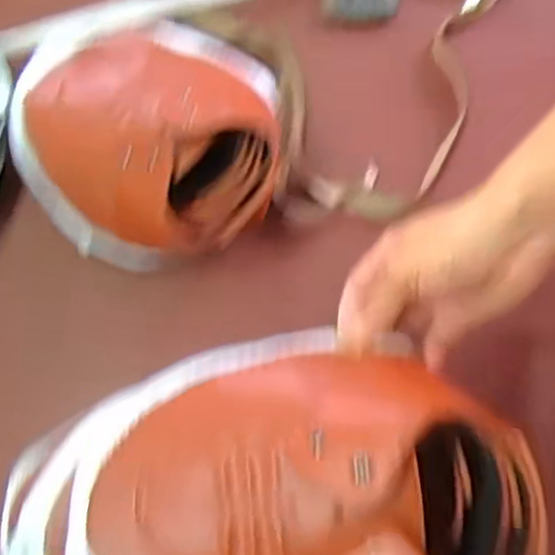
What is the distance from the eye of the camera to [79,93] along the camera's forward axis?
1.926ft

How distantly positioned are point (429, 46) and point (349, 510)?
0.439 m

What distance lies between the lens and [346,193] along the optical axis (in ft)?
1.979

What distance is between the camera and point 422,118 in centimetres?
63.1

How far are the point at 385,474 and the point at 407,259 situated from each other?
0.115 m

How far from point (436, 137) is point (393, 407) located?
1.048 feet

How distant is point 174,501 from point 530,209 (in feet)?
0.834

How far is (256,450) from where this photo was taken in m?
0.405

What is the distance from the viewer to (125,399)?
1.470ft

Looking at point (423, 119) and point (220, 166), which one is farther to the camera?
point (423, 119)

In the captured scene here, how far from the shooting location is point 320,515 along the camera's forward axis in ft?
1.252

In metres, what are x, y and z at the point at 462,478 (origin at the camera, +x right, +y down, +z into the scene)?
(0.105, 0.113, 0.411)

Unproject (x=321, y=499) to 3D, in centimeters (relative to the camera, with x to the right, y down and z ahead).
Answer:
(2.3, 11.7, 38.2)

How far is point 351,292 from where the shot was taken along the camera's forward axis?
446 mm

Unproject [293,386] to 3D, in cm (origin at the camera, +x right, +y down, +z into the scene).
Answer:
(0.9, 6.4, 42.4)

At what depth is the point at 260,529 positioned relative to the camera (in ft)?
1.299

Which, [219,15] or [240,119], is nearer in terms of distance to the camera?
[240,119]

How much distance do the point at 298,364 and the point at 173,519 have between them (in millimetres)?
113

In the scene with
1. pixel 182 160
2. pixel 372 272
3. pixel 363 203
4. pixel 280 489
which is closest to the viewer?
pixel 280 489

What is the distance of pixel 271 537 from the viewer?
1.293 feet

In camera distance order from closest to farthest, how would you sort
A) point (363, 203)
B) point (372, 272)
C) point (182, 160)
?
point (372, 272), point (182, 160), point (363, 203)

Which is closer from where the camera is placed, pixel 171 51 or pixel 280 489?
pixel 280 489

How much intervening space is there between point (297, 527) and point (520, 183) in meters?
0.218
